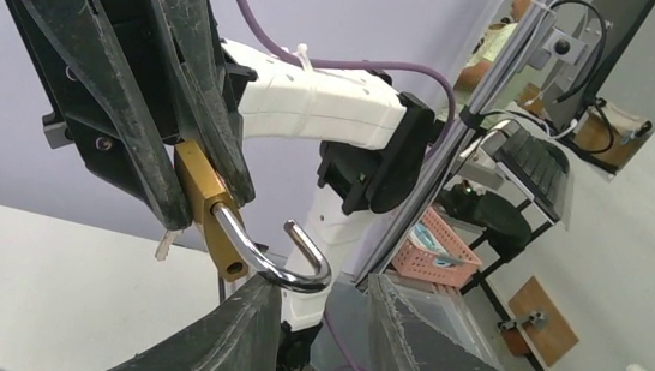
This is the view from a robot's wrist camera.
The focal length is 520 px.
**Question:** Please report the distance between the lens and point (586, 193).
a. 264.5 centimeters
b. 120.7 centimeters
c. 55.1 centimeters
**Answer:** a

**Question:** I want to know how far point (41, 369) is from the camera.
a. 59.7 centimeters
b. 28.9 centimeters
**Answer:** a

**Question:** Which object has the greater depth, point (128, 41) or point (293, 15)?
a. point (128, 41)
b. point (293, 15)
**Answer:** b

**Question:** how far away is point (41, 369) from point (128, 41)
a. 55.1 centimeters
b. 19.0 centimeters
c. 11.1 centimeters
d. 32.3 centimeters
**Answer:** a

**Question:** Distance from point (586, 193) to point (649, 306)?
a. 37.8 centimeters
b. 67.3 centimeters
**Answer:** b

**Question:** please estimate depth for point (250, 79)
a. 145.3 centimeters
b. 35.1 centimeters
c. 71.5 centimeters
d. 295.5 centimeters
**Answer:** b

